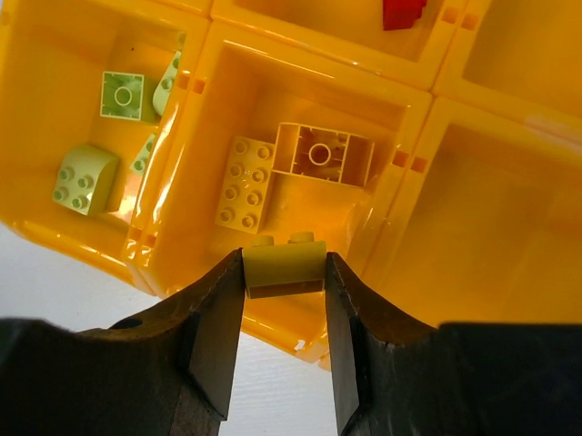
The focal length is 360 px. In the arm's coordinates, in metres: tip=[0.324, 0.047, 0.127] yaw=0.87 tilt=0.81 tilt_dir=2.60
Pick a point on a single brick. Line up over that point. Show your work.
Single brick: pixel (284, 265)
Spot straight below the gripper: (285, 260)
Offset right in the picture ≈ 0.001 m
Offset up in the picture ≈ -0.001 m
Picture right, in the arm's axes = (cos(yaw), sin(yaw)) = (cos(0.87), sin(0.87)) = (0.645, 0.764)
Picture up, in the arm's axes = (-sin(yaw), cos(yaw)) = (-0.764, 0.645)
Move = offset right × picture right + offset up × picture up = 0.001 × (0.645, 0.764) + (-0.001) × (-0.764, 0.645) = (0.001, 0.000) m
New position = tip + move = (0.324, 0.047) + (0.001, 0.000) = (0.325, 0.047) m
Length of the move = √(0.001² + 0.000²) = 0.001 m
Lined up before the move (within 0.02 m)? 0.001 < 0.02, so yes
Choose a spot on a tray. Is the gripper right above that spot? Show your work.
Tray: pixel (427, 119)
Spot straight below the gripper: (285, 260)
Offset right in the picture ≈ 0.061 m
Offset up in the picture ≈ 0.064 m
Picture right, in the arm's axes = (cos(yaw), sin(yaw)) = (cos(0.87), sin(0.87)) = (0.645, 0.764)
Picture up, in the arm's axes = (-sin(yaw), cos(yaw)) = (-0.764, 0.645)
Move = offset right × picture right + offset up × picture up = 0.061 × (0.645, 0.764) + 0.064 × (-0.764, 0.645) = (-0.010, 0.088) m
New position = tip + move = (0.324, 0.047) + (-0.010, 0.088) = (0.314, 0.135) m
Length of the move = √((-0.010)² + 0.088²) = 0.089 m
Lined up (within 0.02 m)? 0.089 ≥ 0.02, so no
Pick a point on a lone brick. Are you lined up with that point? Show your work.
Lone brick: pixel (403, 14)
Spot straight below the gripper: (285, 260)
Offset right in the picture ≈ 0.054 m
Offset up in the picture ≈ 0.135 m
Picture right, in the arm's axes = (cos(yaw), sin(yaw)) = (cos(0.87), sin(0.87)) = (0.645, 0.764)
Picture up, in the arm's axes = (-sin(yaw), cos(yaw)) = (-0.764, 0.645)
Move = offset right × picture right + offset up × picture up = 0.054 × (0.645, 0.764) + 0.135 × (-0.764, 0.645) = (-0.068, 0.128) m
New position = tip + move = (0.324, 0.047) + (-0.068, 0.128) = (0.256, 0.175) m
Length of the move = √((-0.068)² + 0.128²) = 0.145 m
Lined up (within 0.02 m)? 0.145 ≥ 0.02, so no
